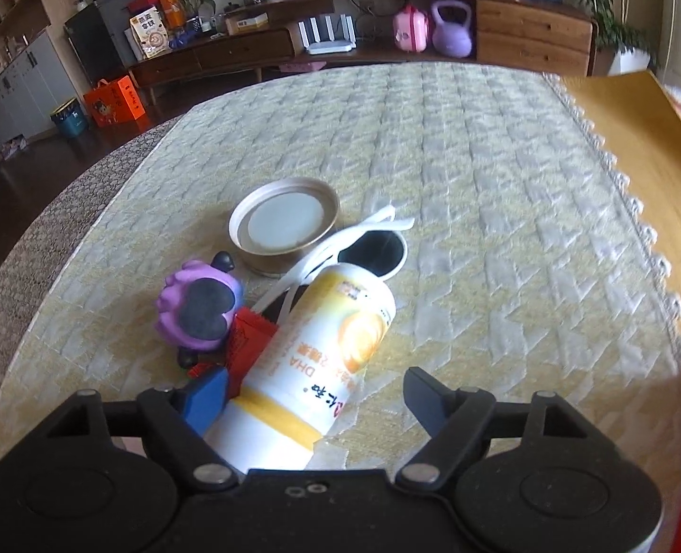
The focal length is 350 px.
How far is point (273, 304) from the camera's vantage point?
197mm

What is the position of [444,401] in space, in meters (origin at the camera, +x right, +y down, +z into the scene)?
(0.031, 0.036, 0.097)

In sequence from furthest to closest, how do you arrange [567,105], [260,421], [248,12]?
[248,12] > [567,105] > [260,421]

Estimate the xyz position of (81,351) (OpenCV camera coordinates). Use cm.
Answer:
(-19.9, 5.6, 21.5)

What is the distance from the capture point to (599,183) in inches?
9.69

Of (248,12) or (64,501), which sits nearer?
(64,501)

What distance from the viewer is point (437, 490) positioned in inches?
2.05

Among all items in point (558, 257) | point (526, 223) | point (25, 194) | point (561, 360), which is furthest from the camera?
point (25, 194)

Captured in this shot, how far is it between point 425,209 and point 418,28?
1.417 m

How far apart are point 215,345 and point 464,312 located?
14.0 cm

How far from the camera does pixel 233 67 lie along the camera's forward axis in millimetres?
1587

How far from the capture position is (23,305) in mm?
269

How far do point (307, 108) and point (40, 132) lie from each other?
3.726 metres

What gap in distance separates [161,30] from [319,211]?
7.503ft

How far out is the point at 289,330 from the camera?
0.154m

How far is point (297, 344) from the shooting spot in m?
0.146

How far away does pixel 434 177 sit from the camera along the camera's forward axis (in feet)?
0.887

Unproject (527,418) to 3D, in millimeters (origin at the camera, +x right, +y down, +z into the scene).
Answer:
(47, 34, 74)

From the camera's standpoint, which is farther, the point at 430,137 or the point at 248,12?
the point at 248,12

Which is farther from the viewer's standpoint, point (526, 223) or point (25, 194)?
point (25, 194)

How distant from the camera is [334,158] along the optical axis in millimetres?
304

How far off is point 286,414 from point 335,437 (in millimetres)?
44
